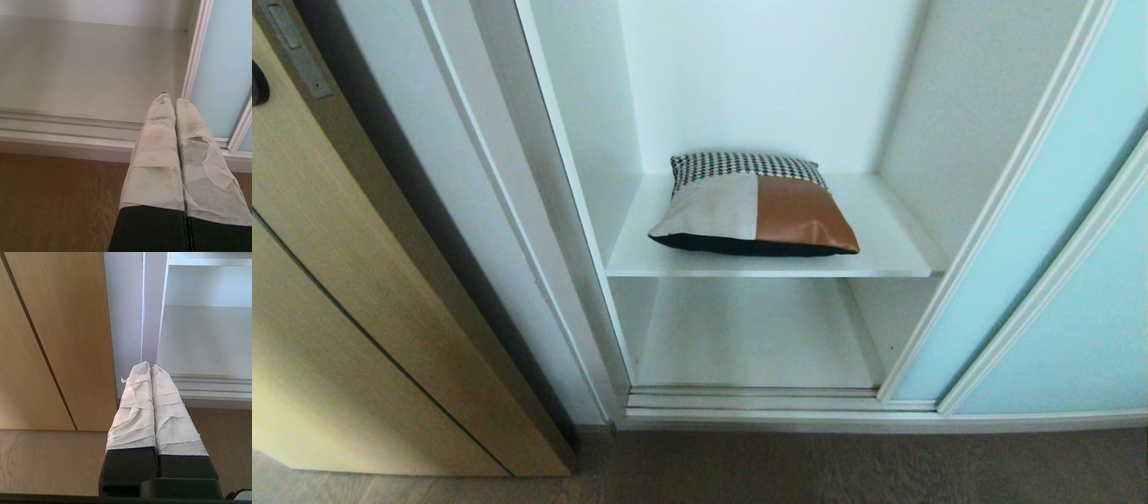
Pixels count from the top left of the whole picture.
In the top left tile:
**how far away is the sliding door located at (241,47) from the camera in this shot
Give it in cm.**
Roughly 58.6 cm.

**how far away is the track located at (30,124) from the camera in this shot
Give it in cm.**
Roughly 87.0 cm.

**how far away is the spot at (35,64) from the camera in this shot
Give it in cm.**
Roughly 100.4 cm.

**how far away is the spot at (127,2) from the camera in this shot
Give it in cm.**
Roughly 108.7 cm.

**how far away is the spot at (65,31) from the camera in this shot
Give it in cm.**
Roughly 110.7 cm.

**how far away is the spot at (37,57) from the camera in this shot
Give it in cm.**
Roughly 102.5 cm.

